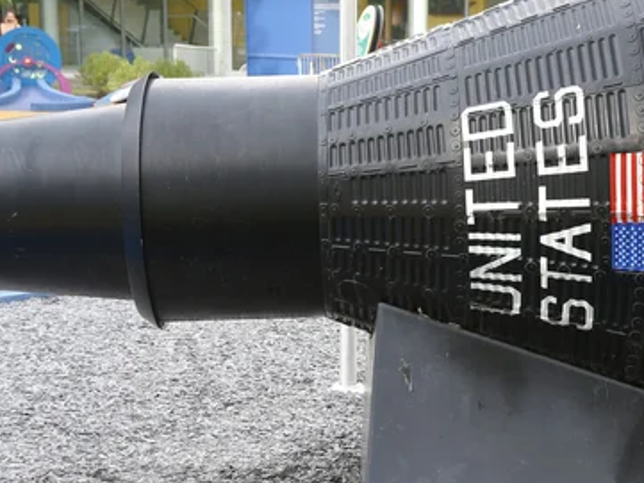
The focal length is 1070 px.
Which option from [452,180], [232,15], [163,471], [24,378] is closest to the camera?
[452,180]

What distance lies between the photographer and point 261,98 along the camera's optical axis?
2.98 meters

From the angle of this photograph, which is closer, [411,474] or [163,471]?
[411,474]

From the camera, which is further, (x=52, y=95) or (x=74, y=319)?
(x=52, y=95)

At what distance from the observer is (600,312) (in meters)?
2.65

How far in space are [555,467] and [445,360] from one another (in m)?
0.40

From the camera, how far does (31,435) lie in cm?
406

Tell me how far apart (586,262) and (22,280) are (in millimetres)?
1564

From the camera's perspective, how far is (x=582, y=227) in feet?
8.56

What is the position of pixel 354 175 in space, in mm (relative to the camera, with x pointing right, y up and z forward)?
(85, 175, 2825)

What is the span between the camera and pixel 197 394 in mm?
4548

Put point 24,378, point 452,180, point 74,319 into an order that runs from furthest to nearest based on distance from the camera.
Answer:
point 74,319 > point 24,378 > point 452,180

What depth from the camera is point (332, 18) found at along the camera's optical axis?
19.8m

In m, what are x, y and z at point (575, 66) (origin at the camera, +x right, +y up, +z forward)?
(0.64, 0.44, 2.65)

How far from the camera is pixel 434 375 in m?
2.80

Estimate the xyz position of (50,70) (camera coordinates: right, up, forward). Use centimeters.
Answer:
(-496, 314, 1993)

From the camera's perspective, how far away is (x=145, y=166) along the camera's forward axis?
2.90 meters

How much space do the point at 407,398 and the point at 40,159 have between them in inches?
47.1

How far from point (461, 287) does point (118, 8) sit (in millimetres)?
28280

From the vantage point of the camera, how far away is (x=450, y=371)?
2795 millimetres

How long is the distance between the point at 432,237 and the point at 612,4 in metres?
0.76

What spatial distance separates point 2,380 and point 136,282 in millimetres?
2060
